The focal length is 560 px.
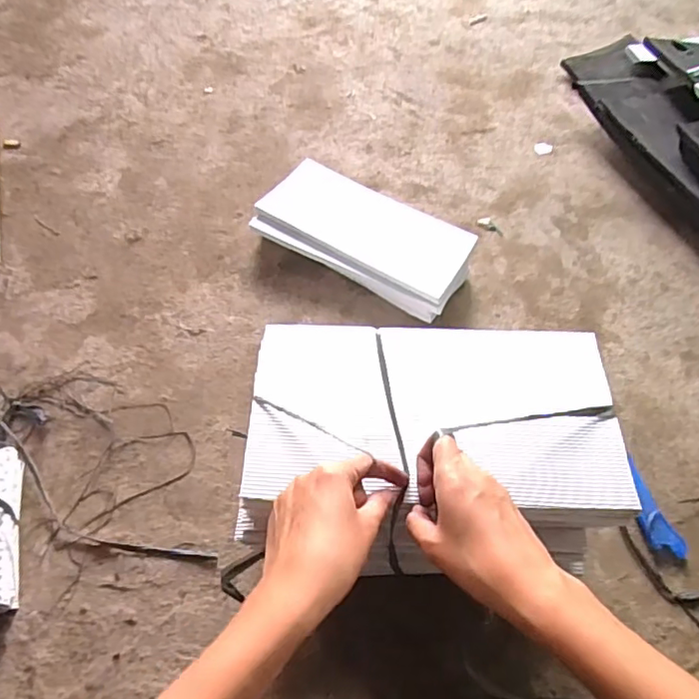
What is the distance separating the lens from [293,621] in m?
0.29

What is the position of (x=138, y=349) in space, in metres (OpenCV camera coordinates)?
(-0.266, -0.001, 0.709)

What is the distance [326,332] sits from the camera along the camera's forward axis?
0.49 m

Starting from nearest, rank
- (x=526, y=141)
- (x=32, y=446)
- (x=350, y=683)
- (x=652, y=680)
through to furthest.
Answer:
1. (x=652, y=680)
2. (x=350, y=683)
3. (x=32, y=446)
4. (x=526, y=141)

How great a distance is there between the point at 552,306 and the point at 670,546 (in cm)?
31.8

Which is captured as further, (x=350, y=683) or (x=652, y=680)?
(x=350, y=683)

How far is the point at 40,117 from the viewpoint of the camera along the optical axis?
3.152 ft

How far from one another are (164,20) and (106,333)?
76.9 centimetres

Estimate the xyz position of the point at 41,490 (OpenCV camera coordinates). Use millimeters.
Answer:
(-335, 154, 613)

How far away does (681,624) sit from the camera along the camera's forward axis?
0.54 meters

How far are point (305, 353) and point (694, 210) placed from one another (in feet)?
2.15

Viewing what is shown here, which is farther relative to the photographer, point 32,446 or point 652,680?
point 32,446

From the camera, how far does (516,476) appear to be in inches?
16.77

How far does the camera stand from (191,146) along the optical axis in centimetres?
91.4

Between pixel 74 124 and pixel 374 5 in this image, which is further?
pixel 374 5

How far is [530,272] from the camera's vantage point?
0.78m

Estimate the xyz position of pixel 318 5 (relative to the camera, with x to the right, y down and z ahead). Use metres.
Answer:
(-0.065, -0.715, 1.171)

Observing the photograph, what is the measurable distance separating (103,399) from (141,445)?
8.0 centimetres

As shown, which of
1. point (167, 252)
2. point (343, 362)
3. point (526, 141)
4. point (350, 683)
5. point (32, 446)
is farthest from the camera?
point (526, 141)

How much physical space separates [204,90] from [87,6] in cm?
41.2

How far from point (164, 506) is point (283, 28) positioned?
96.4cm

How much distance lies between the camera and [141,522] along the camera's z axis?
0.59 meters

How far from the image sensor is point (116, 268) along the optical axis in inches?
30.84
